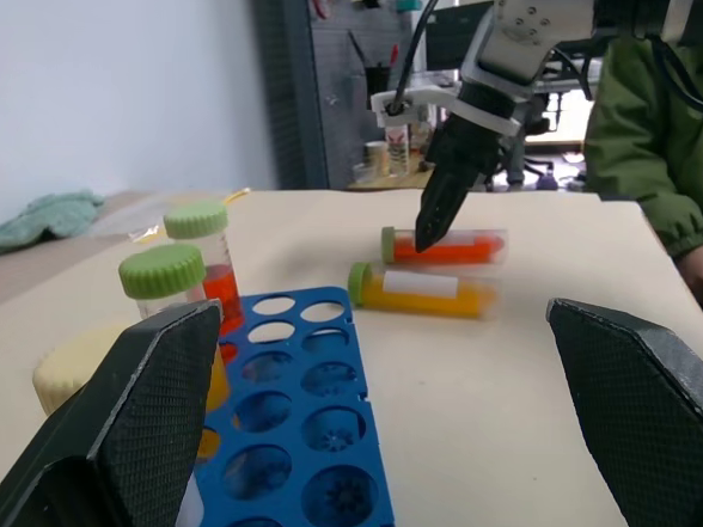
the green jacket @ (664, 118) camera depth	814 millimetres
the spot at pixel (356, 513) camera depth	166 millimetres
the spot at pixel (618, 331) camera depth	74 millimetres
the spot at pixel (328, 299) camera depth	304 millimetres
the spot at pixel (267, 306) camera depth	318 millimetres
